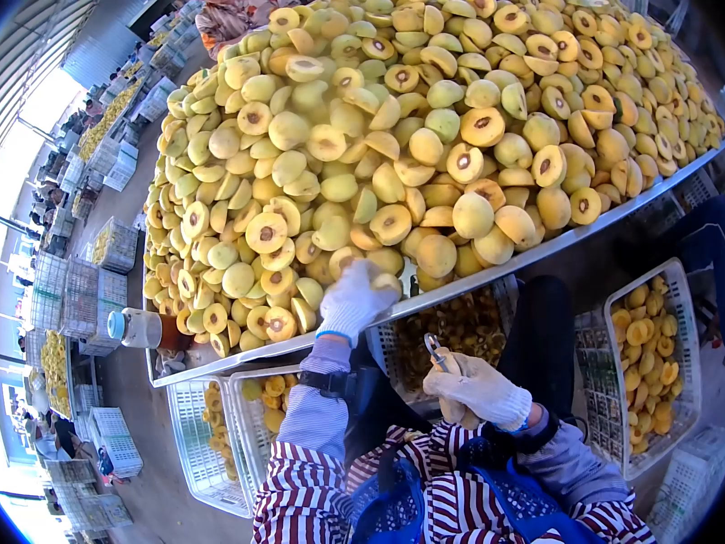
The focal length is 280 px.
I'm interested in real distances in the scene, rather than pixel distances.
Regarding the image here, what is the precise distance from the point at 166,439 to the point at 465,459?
1724 mm

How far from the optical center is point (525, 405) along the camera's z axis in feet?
0.802

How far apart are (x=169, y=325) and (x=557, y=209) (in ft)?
3.084

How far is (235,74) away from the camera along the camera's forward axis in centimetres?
37.9

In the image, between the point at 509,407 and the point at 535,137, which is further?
the point at 535,137

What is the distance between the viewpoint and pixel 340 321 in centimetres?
36.9

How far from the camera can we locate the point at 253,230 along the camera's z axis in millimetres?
457

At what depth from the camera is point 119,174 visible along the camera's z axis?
2006mm

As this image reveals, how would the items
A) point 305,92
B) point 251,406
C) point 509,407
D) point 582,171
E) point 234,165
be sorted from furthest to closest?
point 251,406
point 234,165
point 305,92
point 582,171
point 509,407

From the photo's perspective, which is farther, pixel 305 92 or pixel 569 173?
pixel 305 92

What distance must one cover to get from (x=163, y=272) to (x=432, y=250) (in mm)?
699

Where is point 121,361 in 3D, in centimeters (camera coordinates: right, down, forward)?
(-173.0, 65.8, 137.2)

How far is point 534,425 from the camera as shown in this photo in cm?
23.8

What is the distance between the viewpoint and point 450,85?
374 mm

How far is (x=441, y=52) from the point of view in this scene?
1.210 feet

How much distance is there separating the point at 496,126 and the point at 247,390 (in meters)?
0.895

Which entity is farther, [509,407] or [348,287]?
[348,287]

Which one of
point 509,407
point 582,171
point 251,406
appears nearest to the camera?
point 509,407

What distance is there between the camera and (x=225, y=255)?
1.606 feet

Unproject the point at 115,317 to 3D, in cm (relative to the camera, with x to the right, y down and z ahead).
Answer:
(-56.7, 10.7, 44.8)

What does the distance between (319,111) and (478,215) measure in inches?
13.05

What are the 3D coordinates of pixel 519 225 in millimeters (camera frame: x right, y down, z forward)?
(222, -65, 347)

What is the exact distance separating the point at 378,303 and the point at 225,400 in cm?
63.4
